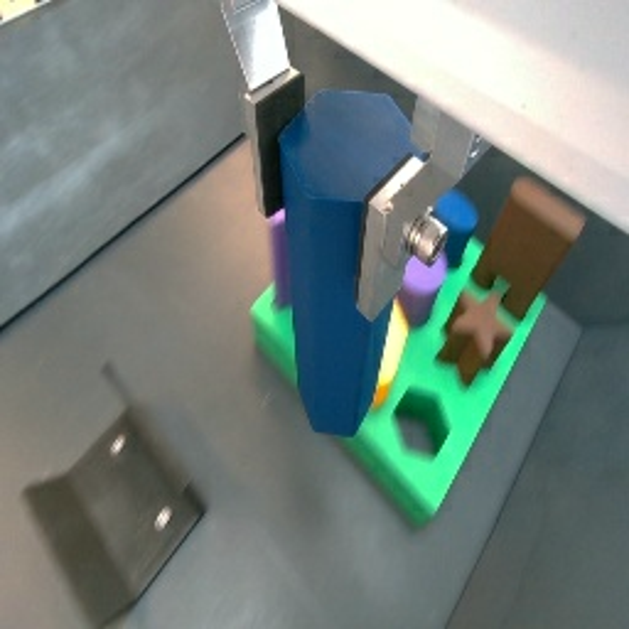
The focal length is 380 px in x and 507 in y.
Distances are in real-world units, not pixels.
Operator: Distance, pixel <30, 104> to pixel <25, 163>?
Robot: I get 5.2 cm.
Operator: Distance, pixel <18, 603> to pixel <418, 79>?
Robot: I get 43.9 cm.
Operator: Distance, pixel <320, 460> to pixel <305, 598>?
Robot: I get 9.4 cm.
Operator: What's farther from the viewpoint: pixel <18, 603> or pixel <610, 330>?
Robot: Pixel <610, 330> is deeper.
